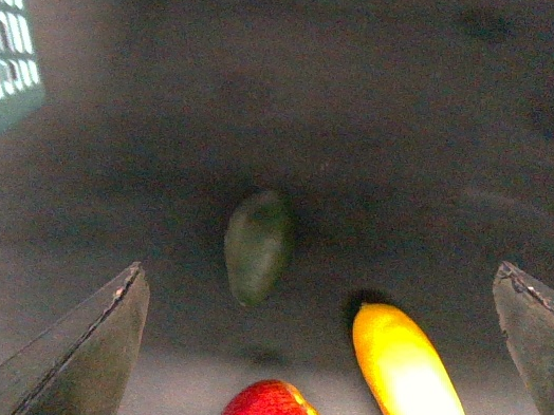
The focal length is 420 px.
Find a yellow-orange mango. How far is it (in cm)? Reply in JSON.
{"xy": [405, 364], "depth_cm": 27.4}
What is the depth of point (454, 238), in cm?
38.6
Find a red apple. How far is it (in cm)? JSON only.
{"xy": [270, 404], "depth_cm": 27.2}
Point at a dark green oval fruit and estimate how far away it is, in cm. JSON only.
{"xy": [257, 243], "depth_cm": 32.8}
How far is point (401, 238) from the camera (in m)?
0.383
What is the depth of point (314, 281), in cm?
35.6
